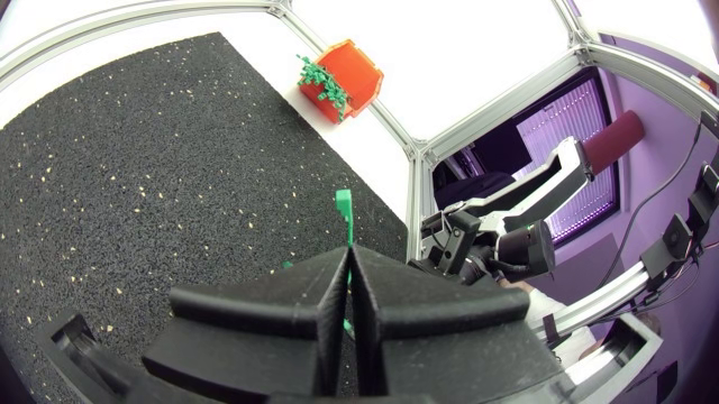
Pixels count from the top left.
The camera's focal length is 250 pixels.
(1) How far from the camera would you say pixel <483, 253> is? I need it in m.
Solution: 0.252 m
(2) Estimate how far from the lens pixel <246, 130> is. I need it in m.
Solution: 0.342 m
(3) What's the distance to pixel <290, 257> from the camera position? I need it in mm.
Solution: 296 mm
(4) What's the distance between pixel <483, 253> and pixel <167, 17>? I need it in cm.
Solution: 63.3 cm
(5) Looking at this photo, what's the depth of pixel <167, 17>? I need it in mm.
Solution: 310 mm
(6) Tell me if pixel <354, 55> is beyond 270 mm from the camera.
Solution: yes
